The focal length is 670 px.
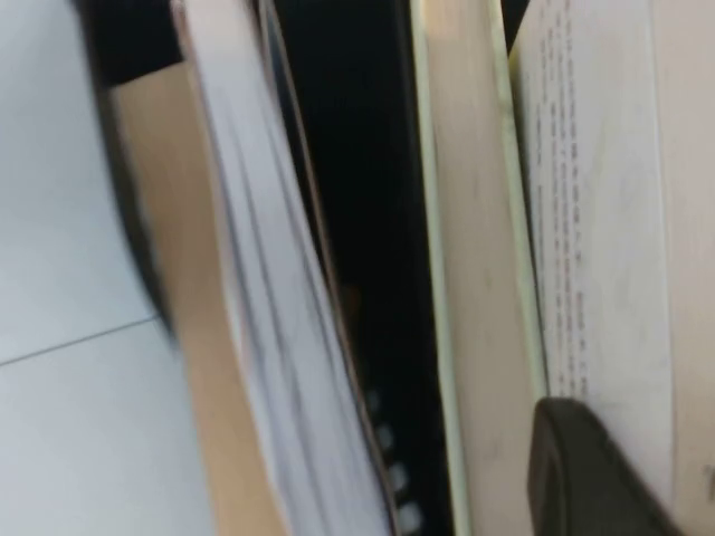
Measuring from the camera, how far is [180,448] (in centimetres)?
41.6

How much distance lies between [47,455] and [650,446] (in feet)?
1.327

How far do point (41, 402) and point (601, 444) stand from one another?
15.88 inches

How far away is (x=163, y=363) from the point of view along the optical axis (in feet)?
1.412

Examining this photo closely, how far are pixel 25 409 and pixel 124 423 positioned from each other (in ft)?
0.200

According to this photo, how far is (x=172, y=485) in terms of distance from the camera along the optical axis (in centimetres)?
40.9

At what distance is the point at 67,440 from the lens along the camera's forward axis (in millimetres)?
417

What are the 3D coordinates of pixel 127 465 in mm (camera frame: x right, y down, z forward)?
(-138, 115, 416)

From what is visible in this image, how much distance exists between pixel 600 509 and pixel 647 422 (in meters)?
0.017

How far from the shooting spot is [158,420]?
16.65 inches

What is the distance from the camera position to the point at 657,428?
8.5 centimetres

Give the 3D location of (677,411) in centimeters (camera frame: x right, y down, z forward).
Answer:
(3.9, 1.6, 8.2)

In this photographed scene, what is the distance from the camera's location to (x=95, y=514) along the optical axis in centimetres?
40.8

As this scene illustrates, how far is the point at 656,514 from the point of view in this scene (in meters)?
0.076

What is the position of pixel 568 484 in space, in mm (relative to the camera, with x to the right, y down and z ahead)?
(26, 26, 84)

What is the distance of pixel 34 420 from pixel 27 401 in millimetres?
13

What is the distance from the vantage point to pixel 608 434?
0.098 meters

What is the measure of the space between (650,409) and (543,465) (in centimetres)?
2.2
